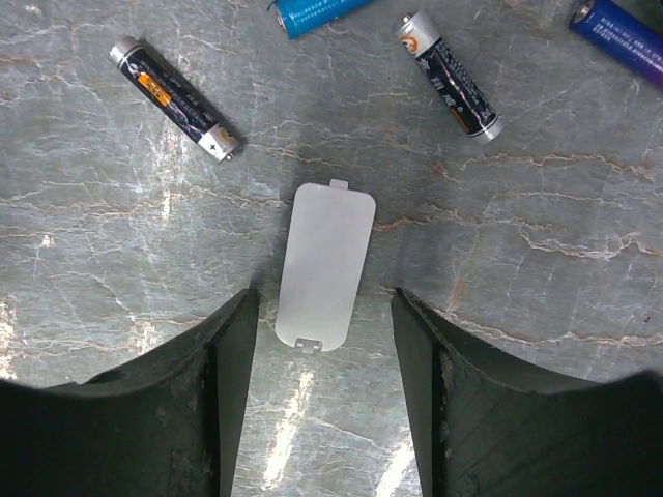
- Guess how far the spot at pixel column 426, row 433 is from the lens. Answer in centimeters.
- 10.4 centimeters
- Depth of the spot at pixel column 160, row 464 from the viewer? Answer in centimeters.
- 6.5 centimeters
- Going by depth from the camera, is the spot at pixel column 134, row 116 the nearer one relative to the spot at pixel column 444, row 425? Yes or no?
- no
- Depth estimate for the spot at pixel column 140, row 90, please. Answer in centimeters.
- 11.7 centimeters
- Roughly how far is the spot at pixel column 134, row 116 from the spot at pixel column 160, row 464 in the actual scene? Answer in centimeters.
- 10.5 centimeters
